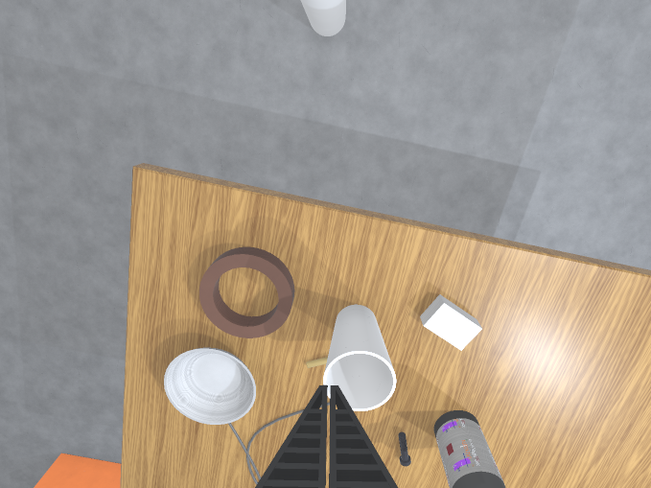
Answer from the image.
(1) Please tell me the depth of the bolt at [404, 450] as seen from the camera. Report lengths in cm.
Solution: Around 55.0 centimetres.
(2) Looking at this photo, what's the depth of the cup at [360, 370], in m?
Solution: Around 0.455 metres.
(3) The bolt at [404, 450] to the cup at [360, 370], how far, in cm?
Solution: Around 18.1 centimetres.
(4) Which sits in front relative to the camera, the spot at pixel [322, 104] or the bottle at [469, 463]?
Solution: The bottle at [469, 463].
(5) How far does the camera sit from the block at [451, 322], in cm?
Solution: Around 47.2 centimetres.
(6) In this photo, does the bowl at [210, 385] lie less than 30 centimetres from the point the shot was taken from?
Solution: No.
